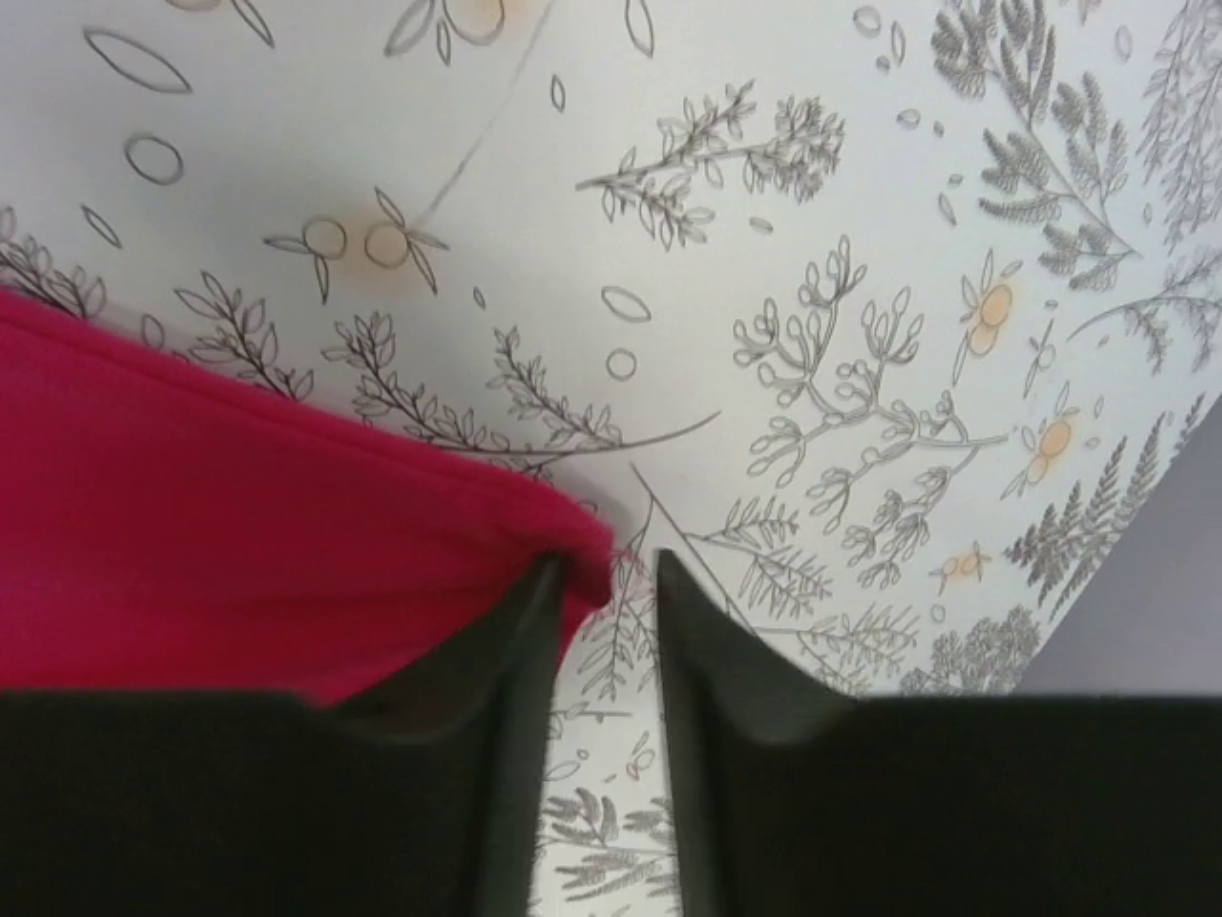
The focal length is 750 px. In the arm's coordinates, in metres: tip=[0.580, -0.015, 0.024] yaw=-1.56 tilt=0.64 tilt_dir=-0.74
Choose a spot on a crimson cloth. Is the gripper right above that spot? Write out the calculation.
Crimson cloth: at (210, 533)
Going straight down, the gripper lands at: (597, 555)
Gap right in the image ≈ -0.067 m
Gap up in the image ≈ 0.021 m
Image right, in the arm's axes = (cos(yaw), sin(yaw)) = (cos(-1.56), sin(-1.56)) = (0.011, -1.000)
Image up, in the arm's axes = (-sin(yaw), cos(yaw)) = (1.000, 0.011)
Move = gap right × image right + gap up × image up = -0.067 × (0.011, -1.000) + 0.021 × (1.000, 0.011) = (0.020, 0.067) m
Target = tip + move = (0.580, -0.015) + (0.020, 0.067) = (0.600, 0.052) m
Length of the move = √(0.020² + 0.067²) = 0.070 m
Lined up (within 0.02 m)? 0.070 ≥ 0.02, so no
